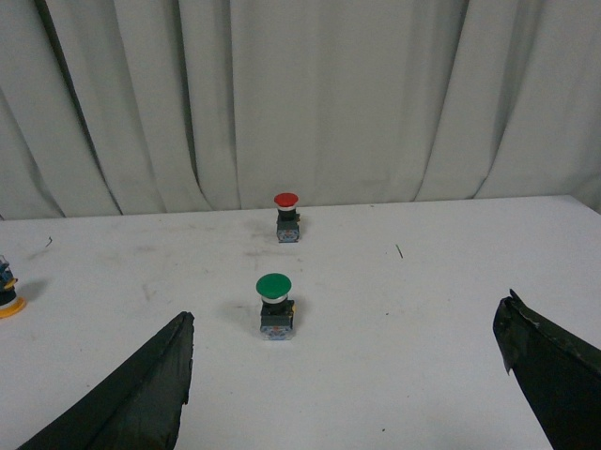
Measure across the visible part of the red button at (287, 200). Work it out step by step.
Physical size: about 3.7 cm
Edges: (274, 200), (298, 200)
Size in the image = 298 - 274 = 24 px
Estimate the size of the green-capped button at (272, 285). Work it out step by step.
Physical size: about 3.6 cm
Edges: (256, 285), (290, 285)
Size in the image = 290 - 256 = 34 px
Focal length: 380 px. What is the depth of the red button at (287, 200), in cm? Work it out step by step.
Distance from the camera = focal length * physical size / size in the image = 380 * 3.7 / 24 = 58.6 cm
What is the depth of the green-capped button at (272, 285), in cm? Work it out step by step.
Distance from the camera = focal length * physical size / size in the image = 380 * 3.6 / 34 = 40.2 cm
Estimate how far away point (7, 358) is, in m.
0.424
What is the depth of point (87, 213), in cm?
70.6
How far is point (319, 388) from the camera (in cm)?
37.8
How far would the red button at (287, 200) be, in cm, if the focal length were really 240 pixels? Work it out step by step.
Distance from the camera = focal length * physical size / size in the image = 240 * 3.7 / 24 = 37.0 cm
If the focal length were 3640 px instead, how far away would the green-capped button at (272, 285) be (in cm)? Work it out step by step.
Distance from the camera = focal length * physical size / size in the image = 3640 * 3.6 / 34 = 385.4 cm
